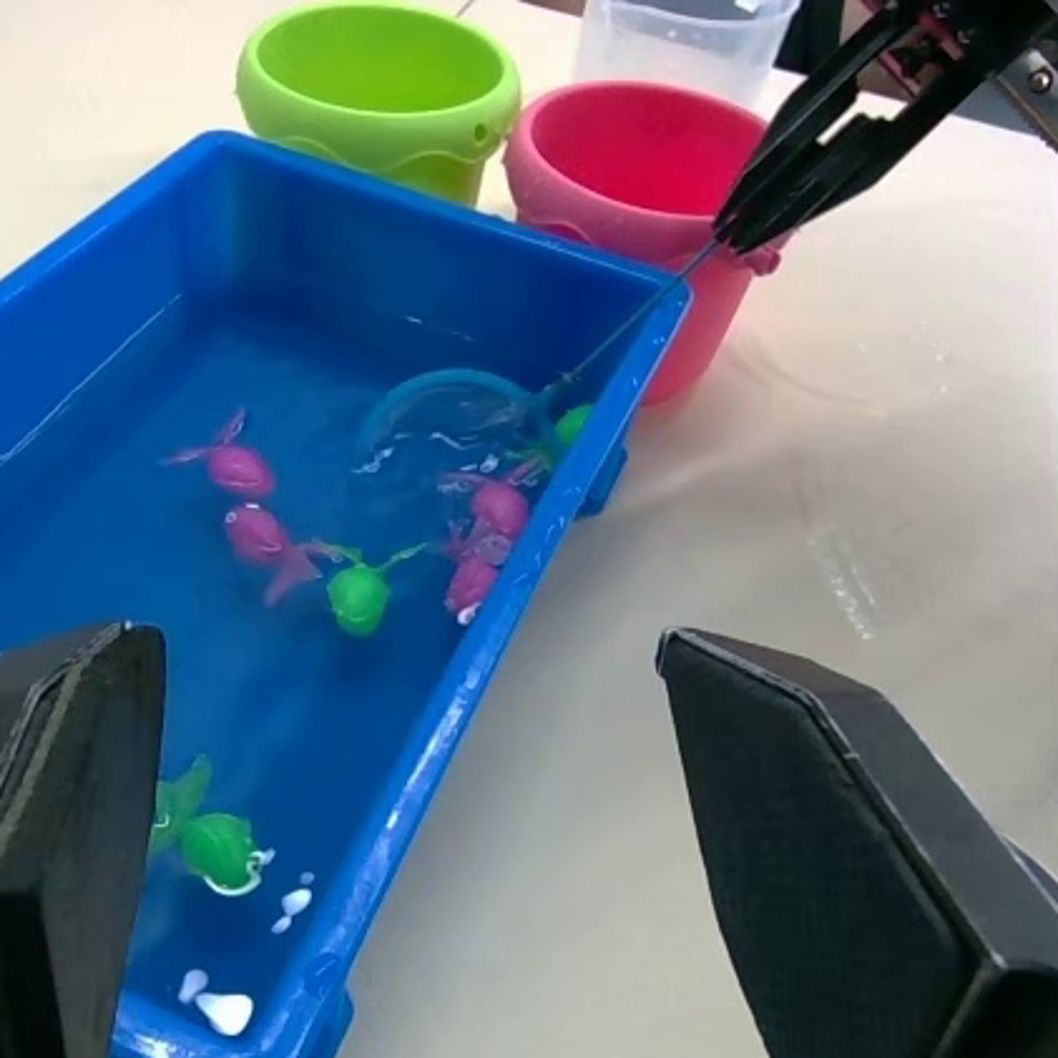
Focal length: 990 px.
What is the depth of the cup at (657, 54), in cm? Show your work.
True size ≈ 9.3 cm
Edge pixels: (579, 54), (775, 54)
Size in pixels = 775 − 579 = 196 px
Distance = focal length × true size / size in pixels = 990 × 9.3 / 196 = 47.0 cm
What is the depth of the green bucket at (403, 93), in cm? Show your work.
True size ≈ 11.9 cm
Edge pixels: (248, 43), (509, 128)
Size in pixels = √((509 − 248)² + (128 − 43)²) = 274 px
Distance = focal length × true size / size in pixels = 990 × 11.9 / 274 = 43.0 cm
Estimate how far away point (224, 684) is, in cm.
29.6
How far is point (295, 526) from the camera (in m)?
0.342
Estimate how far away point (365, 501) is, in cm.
35.3
